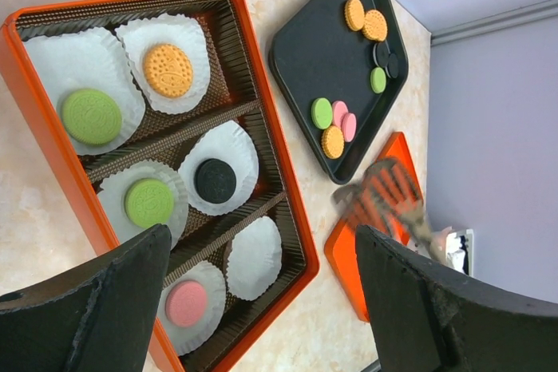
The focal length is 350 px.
### how far is the hand from the empty cup near column 255, row 255 at the finger tips
Give it in centimeters. Digits only.
25.3

### How far laterally do the gripper fingers have to travel to be aligned with the green cookie near column 92, row 115? Give it in centimeters. Digits only. Positive means right.
-13.2

### Operator question: is the orange cookie near column 168, row 70 to the gripper's left in this view? Answer yes or no.
Yes

### In the photo, does the orange box near column 37, row 108 appear to the left of the hand? Answer yes or no.
Yes

### How much reach is still needed along the approach axis to get level with the black cookie near column 215, row 180? Give it in centimeters. Digits only.
15.2

### How far must the jaws travel forward to reach the level of the orange cookie near column 168, row 70? Give it in centimeters. Digits only.
20.1

### How far must the fingertips go to be at the pink cookie near column 186, row 302? Give it in centimeters. Digits only.
22.1

